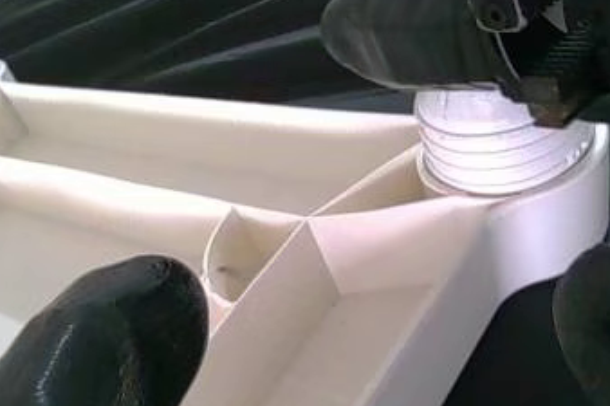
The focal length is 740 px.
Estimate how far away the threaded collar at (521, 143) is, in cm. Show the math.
Physical span: about 4.4 cm
Endpoints: (421, 143), (589, 143)
Apparent span = 589 - 421 = 168 px
Depth = focal length * physical span / apparent span = 740 * 4.4 / 168 = 19.4 cm
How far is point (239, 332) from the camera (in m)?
0.20
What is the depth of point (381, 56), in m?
0.17
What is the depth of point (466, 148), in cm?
18.7
